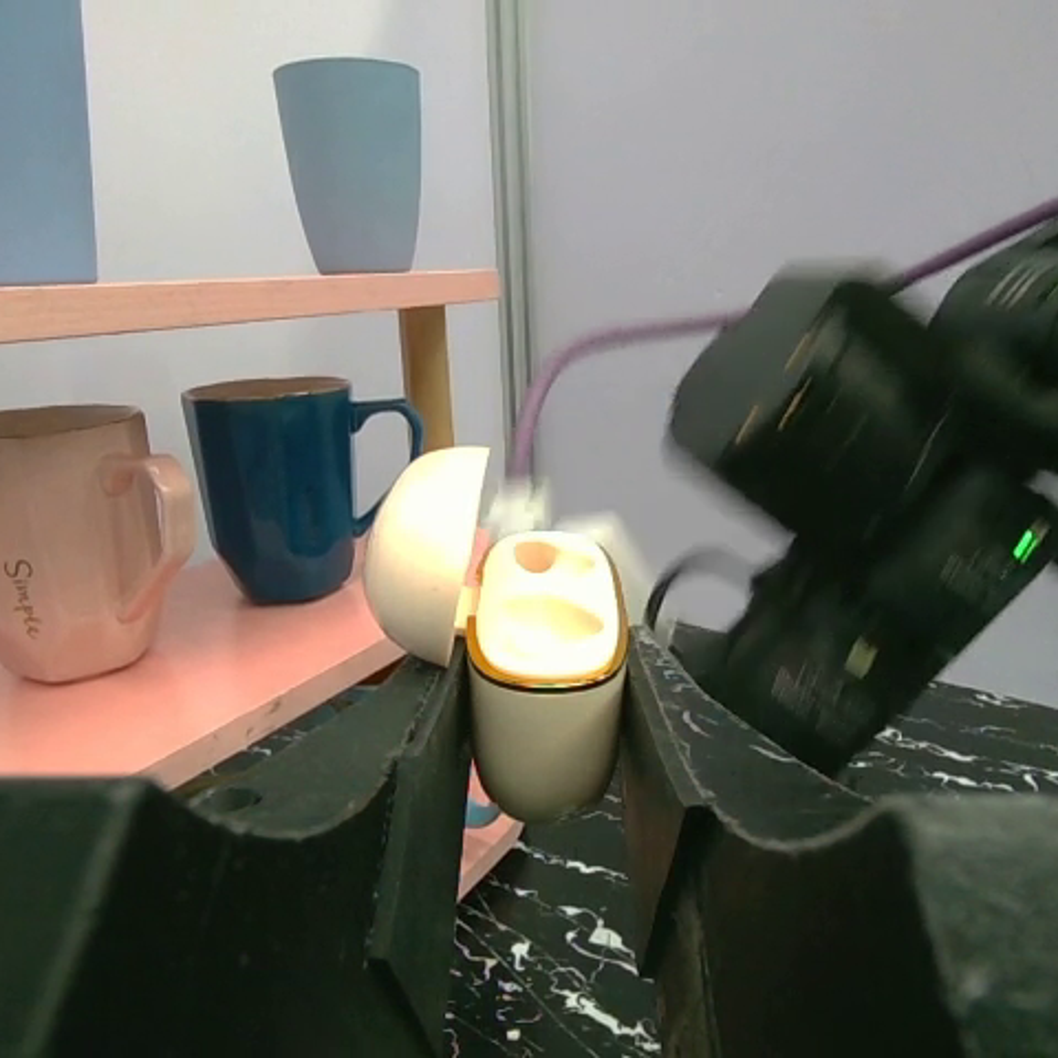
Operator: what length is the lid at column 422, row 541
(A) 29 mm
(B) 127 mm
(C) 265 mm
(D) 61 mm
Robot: A
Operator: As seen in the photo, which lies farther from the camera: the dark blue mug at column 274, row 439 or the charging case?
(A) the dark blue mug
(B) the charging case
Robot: A
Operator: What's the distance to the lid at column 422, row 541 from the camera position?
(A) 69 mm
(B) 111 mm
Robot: B
